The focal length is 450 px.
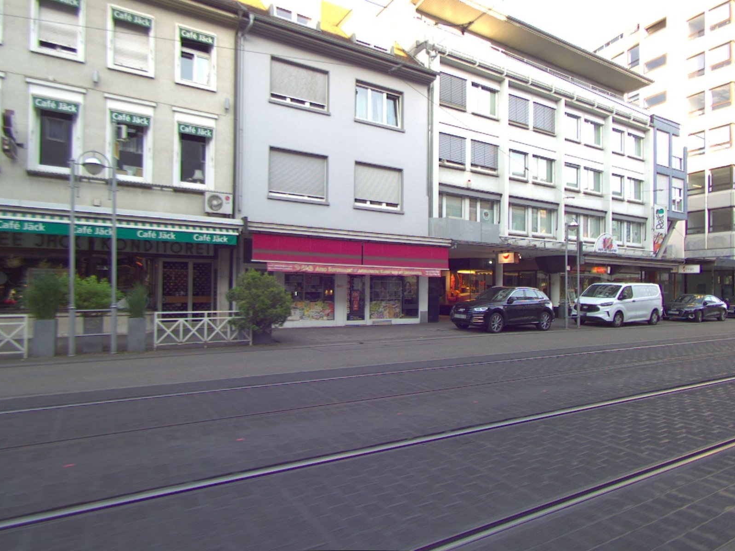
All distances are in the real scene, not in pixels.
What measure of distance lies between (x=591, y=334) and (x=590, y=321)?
662cm

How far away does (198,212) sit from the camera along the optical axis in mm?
15068

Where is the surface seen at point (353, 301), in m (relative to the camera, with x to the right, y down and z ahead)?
(-0.60, 1.02, 18.16)

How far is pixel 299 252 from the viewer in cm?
1545

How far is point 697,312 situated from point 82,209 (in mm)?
28681

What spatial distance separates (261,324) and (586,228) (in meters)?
22.3

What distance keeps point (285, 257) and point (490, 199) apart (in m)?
12.6

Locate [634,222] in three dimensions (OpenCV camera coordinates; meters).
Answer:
(17.78, -3.36, 30.61)

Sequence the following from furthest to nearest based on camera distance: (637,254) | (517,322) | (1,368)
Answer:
(637,254), (517,322), (1,368)

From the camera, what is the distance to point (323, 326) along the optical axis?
16.3 metres

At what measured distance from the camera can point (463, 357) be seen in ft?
29.6

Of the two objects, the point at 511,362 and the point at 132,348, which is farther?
the point at 132,348

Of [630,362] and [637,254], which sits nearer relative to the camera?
[630,362]

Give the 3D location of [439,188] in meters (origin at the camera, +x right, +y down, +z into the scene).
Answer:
(3.37, -3.94, 21.43)

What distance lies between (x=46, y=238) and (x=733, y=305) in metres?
35.3

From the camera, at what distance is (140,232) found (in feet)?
41.6

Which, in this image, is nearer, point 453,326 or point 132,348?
point 132,348

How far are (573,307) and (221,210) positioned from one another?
52.9 ft

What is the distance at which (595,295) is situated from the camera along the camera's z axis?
20.7 meters

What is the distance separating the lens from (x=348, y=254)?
53.9 feet

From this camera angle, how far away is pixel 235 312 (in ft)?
44.3

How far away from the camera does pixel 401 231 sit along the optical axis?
19.5m

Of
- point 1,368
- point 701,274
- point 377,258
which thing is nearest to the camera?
point 1,368
